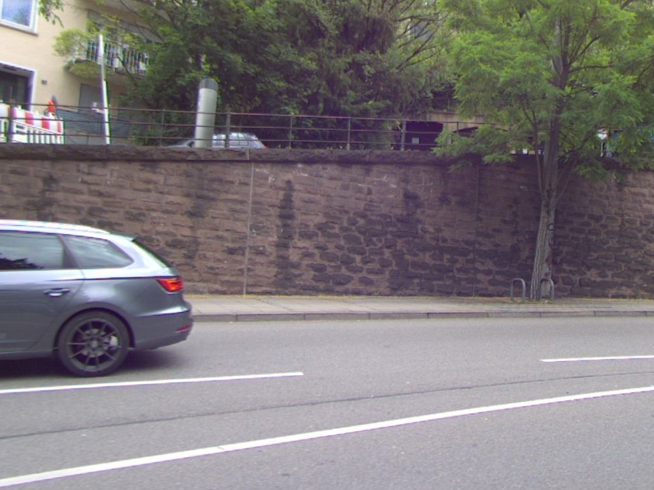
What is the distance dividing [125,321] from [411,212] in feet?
34.4

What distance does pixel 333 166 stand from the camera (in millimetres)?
16024

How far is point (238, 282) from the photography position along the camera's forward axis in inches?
592

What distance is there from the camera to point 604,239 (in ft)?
56.2

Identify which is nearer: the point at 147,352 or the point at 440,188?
the point at 147,352

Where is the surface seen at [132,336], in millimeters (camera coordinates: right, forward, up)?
(-1893, 6616, -870)

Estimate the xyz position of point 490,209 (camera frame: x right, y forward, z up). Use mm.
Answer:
(4292, 16847, 897)

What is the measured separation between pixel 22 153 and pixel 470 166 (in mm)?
10358

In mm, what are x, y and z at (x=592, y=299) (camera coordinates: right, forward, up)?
(5996, 14305, -1188)

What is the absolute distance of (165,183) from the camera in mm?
14843

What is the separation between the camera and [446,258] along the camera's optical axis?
16.4 metres

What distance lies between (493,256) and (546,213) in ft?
5.82

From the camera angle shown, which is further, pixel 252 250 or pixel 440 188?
pixel 440 188

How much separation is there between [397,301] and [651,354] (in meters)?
5.61

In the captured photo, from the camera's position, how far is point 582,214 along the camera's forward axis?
56.5 feet

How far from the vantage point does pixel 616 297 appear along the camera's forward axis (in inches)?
601

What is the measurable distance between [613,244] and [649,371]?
1094 cm

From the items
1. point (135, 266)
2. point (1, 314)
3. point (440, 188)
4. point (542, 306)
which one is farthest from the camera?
point (440, 188)

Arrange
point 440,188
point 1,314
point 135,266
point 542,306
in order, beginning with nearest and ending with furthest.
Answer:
point 1,314 < point 135,266 < point 542,306 < point 440,188

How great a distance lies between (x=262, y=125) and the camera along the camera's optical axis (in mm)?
25098

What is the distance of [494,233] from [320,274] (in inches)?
187

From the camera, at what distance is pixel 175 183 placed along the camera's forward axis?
14907 mm

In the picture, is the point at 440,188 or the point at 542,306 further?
the point at 440,188
